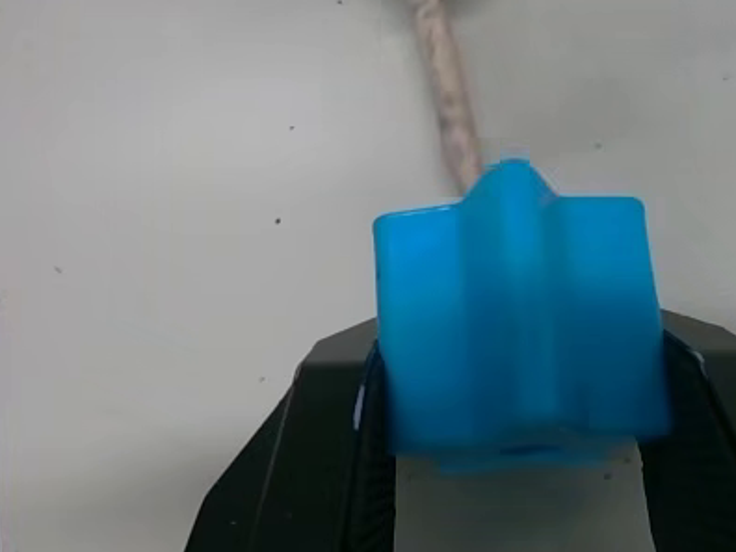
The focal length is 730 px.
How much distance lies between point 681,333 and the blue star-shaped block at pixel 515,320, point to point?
0.02 m
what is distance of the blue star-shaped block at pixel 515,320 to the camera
0.07 m
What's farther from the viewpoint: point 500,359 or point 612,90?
Point 612,90
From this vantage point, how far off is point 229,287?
0.11 m
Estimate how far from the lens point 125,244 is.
0.11 m
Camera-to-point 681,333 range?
0.08 m
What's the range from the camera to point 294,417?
0.07 m
